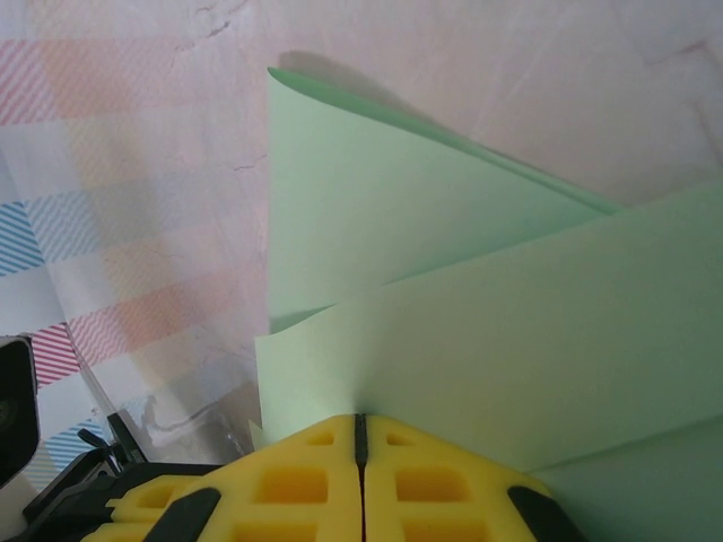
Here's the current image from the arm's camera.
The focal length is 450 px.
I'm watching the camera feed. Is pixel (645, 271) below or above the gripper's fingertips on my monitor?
above
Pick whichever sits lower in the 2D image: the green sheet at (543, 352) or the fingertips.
the fingertips
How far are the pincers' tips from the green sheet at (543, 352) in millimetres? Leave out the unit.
50
